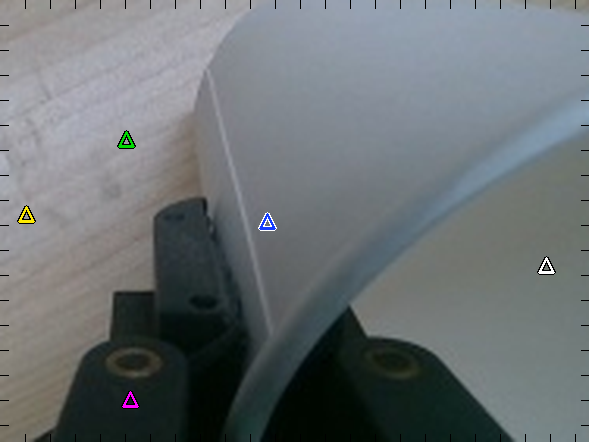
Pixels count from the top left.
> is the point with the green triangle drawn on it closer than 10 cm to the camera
no
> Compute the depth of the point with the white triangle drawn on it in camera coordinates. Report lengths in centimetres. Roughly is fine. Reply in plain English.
About 17 cm.
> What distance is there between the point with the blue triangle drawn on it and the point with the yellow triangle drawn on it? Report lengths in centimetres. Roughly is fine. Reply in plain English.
The distance is about 11 cm.
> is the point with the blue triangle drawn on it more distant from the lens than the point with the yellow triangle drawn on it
no
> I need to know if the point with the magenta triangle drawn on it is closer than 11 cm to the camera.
yes
